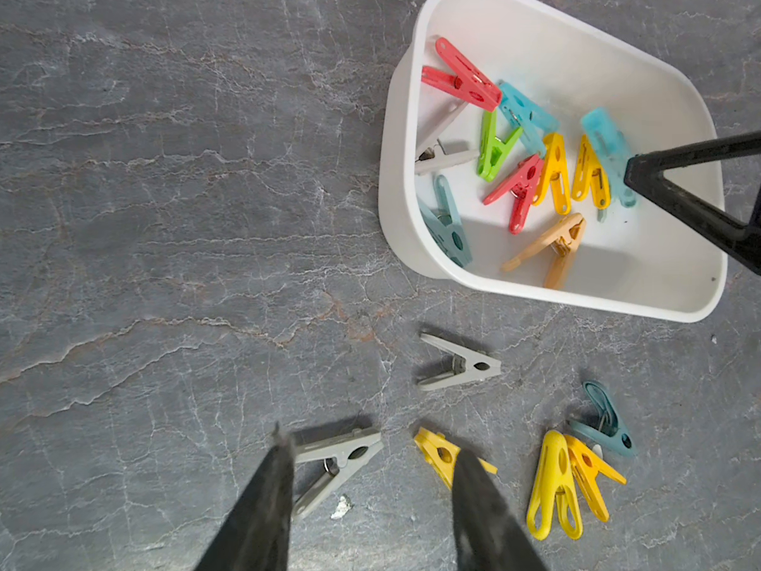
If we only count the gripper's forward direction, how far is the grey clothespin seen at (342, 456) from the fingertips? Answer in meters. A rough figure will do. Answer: Around 0.08 meters forward.
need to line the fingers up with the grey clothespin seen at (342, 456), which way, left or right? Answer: Left, no doubt.
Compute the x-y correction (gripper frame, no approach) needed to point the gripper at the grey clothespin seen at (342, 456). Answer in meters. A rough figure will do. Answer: Move the gripper 0.01 meters left and 0.11 meters down.
